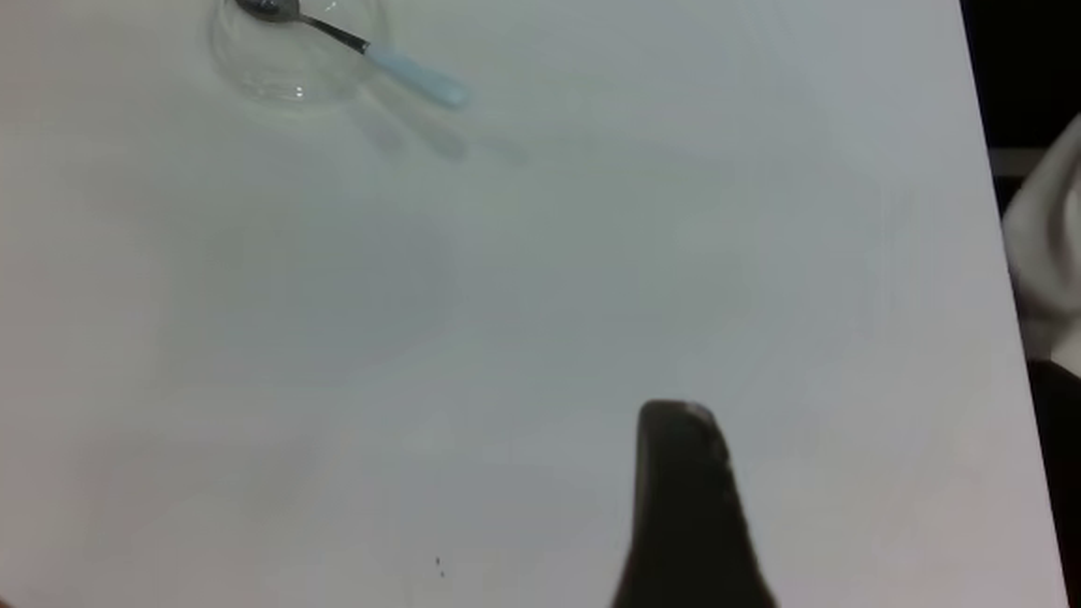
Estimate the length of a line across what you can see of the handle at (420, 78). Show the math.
Actual size ≈ 5.5 cm
Endpoints: (365, 51), (466, 101)
Apparent size = √((466 − 365)² + (101 − 51)²) = 113 px
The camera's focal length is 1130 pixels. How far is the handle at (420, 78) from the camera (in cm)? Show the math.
Depth = focal length × actual size / apparent size = 1130 × 5.5 / 113 = 55.0 cm
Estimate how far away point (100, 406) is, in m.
0.460
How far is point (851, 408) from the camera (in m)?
0.491
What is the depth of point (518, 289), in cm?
50.3
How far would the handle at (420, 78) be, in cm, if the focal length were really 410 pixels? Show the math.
Depth = focal length × actual size / apparent size = 410 × 5.5 / 113 = 20.0 cm
